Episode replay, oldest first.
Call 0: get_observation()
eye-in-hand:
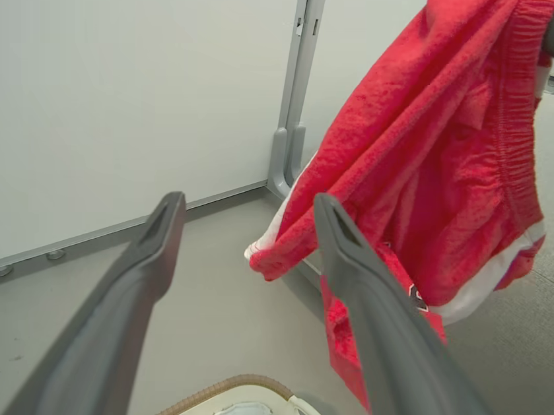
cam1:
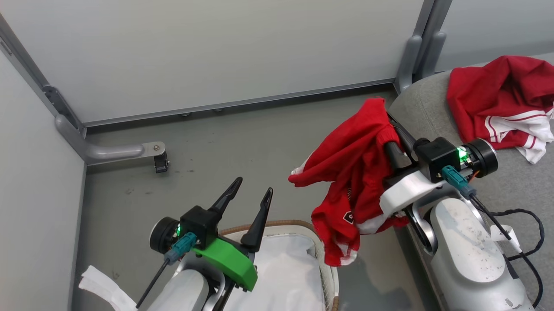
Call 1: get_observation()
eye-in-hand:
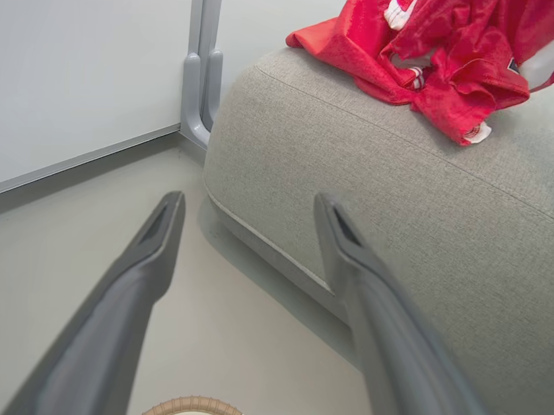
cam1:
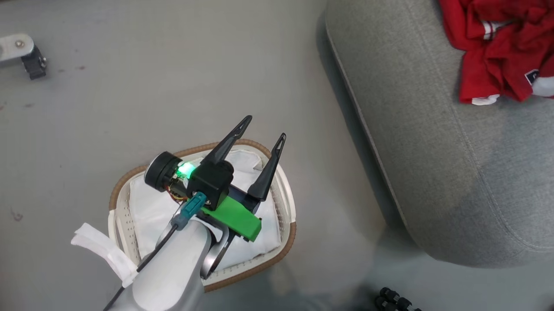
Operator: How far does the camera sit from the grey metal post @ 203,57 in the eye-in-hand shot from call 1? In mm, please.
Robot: The grey metal post @ 203,57 in the eye-in-hand shot from call 1 sits about 657 millimetres away.
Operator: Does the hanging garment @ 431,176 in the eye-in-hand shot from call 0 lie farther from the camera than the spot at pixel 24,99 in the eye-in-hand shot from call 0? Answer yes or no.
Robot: no
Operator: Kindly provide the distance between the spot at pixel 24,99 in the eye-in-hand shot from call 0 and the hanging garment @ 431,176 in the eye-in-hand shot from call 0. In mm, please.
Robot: I'd say 554 millimetres.
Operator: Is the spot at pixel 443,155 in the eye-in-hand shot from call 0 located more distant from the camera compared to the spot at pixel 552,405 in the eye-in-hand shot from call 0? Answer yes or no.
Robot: no
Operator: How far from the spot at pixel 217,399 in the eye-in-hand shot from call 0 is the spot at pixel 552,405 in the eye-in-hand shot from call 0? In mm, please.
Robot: Approximately 377 millimetres.
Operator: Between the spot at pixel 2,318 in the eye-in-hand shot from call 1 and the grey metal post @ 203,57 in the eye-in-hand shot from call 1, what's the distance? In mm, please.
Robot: roughly 584 millimetres
